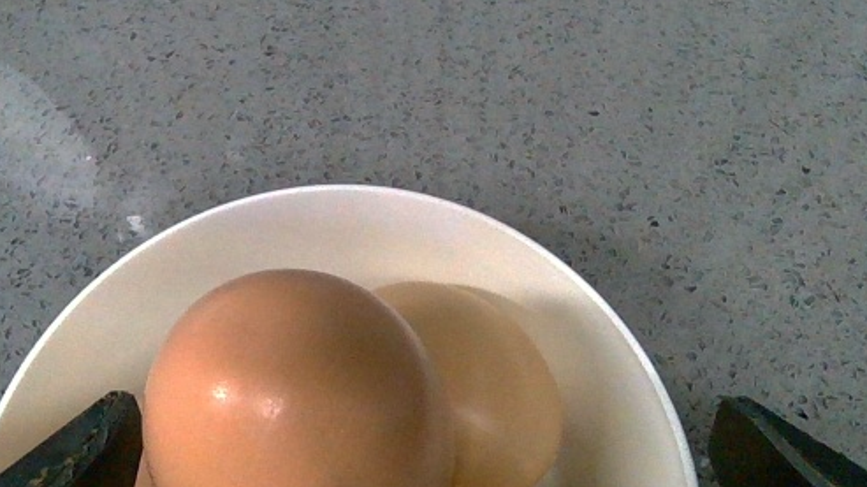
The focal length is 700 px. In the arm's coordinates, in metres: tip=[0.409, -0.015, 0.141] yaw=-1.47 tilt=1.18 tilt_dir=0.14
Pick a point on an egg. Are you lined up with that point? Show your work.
Egg: at (296, 426)
Spot straight below the gripper: (413, 415)
Error right in the picture ≈ -0.014 m
Error up in the picture ≈ -0.009 m
Picture right, in the arm's axes = (cos(yaw), sin(yaw)) = (cos(-1.47), sin(-1.47)) = (0.101, -0.995)
Picture up, in the arm's axes = (-sin(yaw), cos(yaw)) = (0.995, 0.101)
Move = error right × picture right + error up × picture up = -0.014 × (0.101, -0.995) + (-0.009) × (0.995, 0.101) = (-0.010, 0.013) m
Target = tip + move = (0.409, -0.015) + (-0.010, 0.013) = (0.399, -0.002) m
Distance to move = √((-0.010)² + 0.013²) = 0.016 m
Lined up (within 0.02 m)? 0.016 < 0.02, so yes
